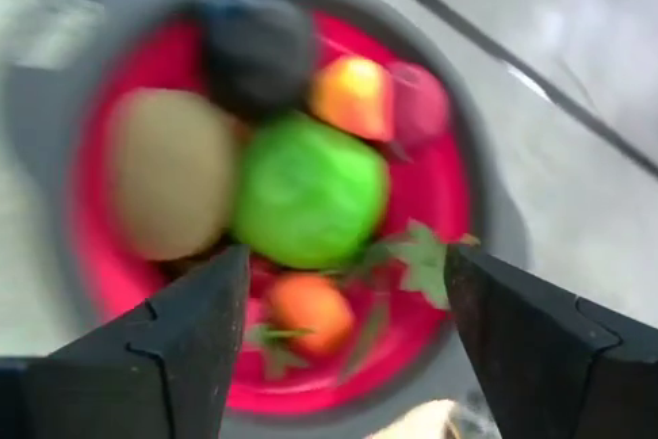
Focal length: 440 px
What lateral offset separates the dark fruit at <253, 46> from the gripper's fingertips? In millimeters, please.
34 millimeters left.
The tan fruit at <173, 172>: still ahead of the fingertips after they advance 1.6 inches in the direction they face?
Yes.
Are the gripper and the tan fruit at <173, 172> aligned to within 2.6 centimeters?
No.
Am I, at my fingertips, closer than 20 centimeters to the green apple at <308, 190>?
Yes.
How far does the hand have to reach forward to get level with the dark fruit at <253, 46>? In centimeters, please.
About 8.0 centimeters.
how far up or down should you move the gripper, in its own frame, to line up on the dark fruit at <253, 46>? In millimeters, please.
49 millimeters up.
